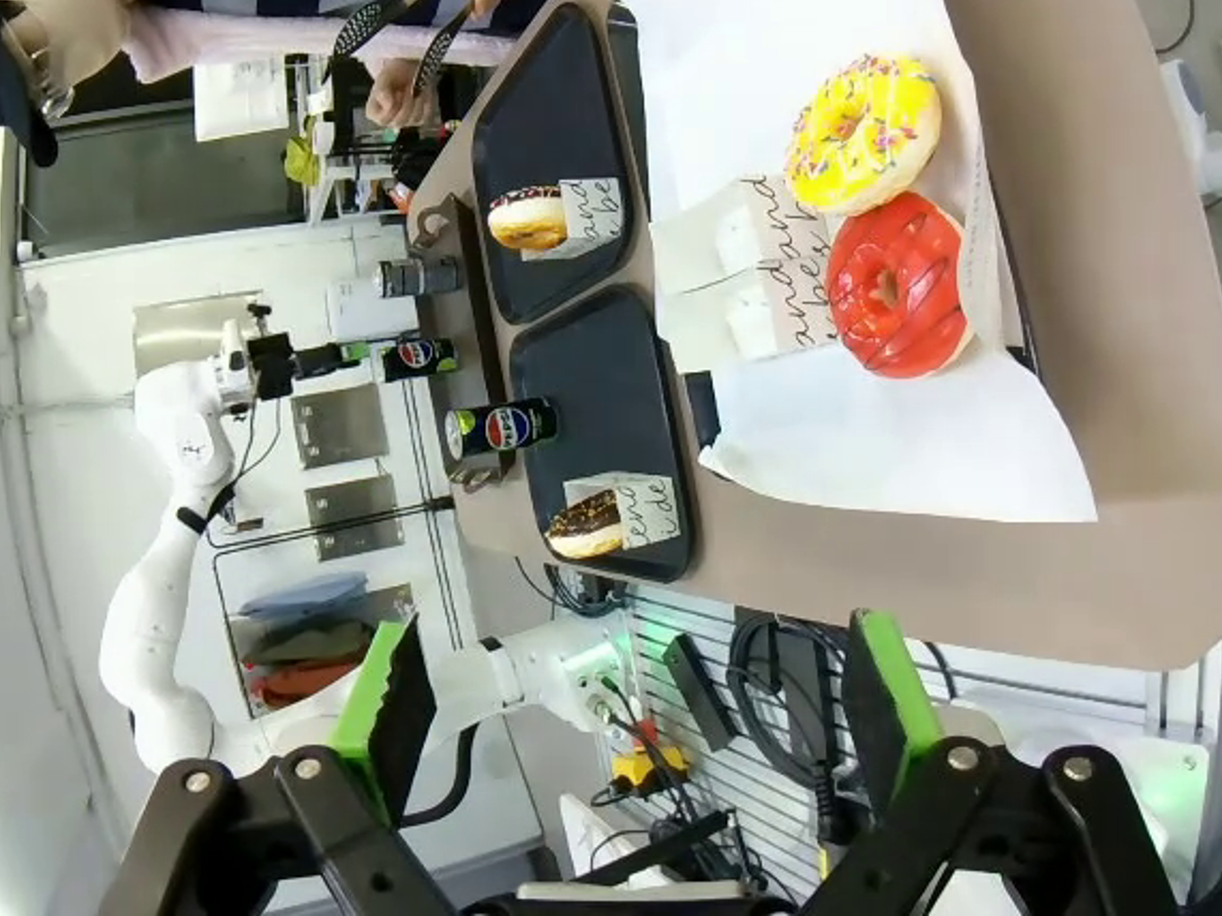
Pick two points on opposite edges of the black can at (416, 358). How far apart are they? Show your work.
Real size ≈ 10.5 cm
Endpoints: (384, 364), (453, 352)
Apparent size = √((453 − 384)² + (364 − 352)²) = 70 px
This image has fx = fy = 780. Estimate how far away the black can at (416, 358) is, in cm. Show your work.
Depth = focal length × real size ÷ apparent size = 780 × 10.5 ÷ 70 = 117.0 cm
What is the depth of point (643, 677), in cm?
108.6
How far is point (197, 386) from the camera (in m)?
0.943
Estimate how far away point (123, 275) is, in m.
3.092
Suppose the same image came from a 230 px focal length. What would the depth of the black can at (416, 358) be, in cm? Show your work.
Depth = focal length × real size ÷ apparent size = 230 × 10.5 ÷ 70 = 34.5 cm
